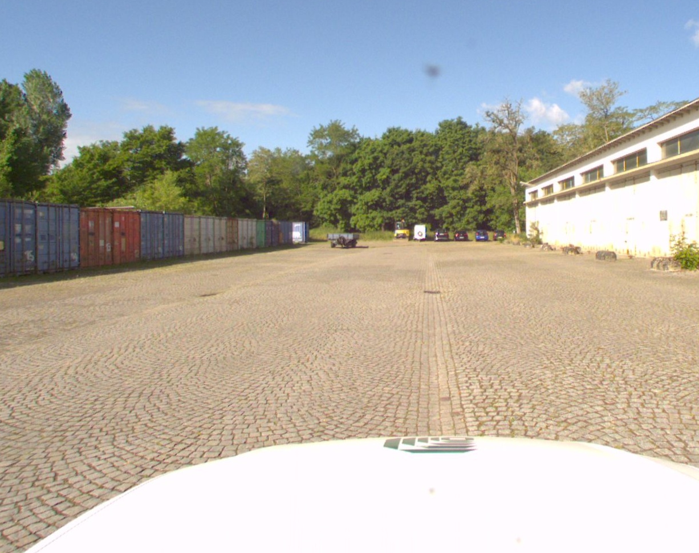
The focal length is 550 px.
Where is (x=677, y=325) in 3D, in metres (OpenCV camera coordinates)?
(4.78, 0.71, 7.58)

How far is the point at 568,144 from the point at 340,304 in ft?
216

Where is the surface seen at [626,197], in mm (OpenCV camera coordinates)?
(13585, -3736, 25226)

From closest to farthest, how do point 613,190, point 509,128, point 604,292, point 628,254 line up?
point 604,292
point 628,254
point 613,190
point 509,128

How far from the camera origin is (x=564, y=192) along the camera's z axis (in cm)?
3654

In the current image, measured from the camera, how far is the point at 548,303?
10696 millimetres

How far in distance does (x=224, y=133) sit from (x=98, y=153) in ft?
64.6

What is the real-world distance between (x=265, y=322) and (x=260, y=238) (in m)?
40.2

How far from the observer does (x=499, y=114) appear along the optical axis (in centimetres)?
5187

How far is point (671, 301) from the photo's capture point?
9.86m

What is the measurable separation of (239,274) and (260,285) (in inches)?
185

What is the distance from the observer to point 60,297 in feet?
49.4

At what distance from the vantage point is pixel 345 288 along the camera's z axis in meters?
15.5

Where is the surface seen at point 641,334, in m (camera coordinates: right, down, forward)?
(4.00, 0.78, 7.16)

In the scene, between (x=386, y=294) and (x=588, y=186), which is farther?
(x=588, y=186)

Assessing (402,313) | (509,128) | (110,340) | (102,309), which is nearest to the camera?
(110,340)

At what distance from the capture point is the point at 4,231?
66.0 feet

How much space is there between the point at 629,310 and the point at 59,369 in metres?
8.53

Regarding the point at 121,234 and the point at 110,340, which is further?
the point at 121,234

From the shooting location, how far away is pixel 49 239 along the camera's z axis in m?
22.4

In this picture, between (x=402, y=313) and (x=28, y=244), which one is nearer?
(x=402, y=313)

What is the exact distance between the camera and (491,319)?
939 centimetres

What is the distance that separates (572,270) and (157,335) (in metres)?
13.9
